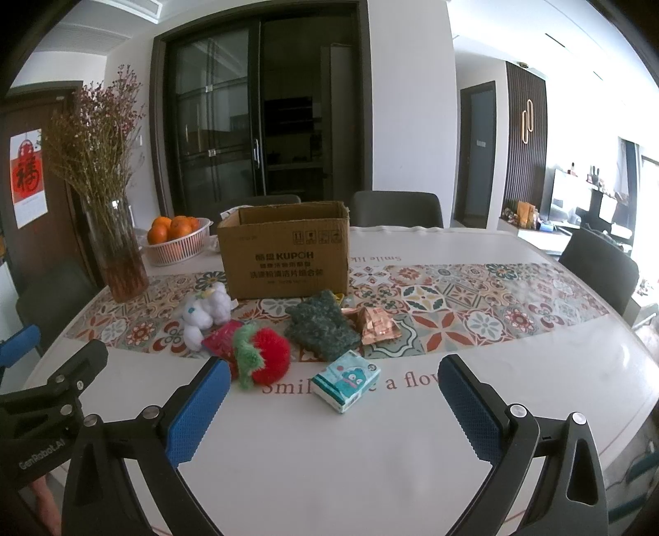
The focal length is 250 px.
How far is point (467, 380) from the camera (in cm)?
8.2
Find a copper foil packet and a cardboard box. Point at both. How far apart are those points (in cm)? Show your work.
Copper foil packet: at (376, 326), depth ≈ 37.2 cm
Cardboard box: at (275, 250), depth ≈ 43.1 cm
Difference in the image plane ≈ 20.4 cm
Depth difference = 43.1 - 37.2 = 5.9 cm
Distance = sqrt(difference in the image plane^2 + depth difference^2) = sqrt(20.4^2 + 5.9^2) = 21.2 cm
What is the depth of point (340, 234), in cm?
42.4
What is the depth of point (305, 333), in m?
0.363
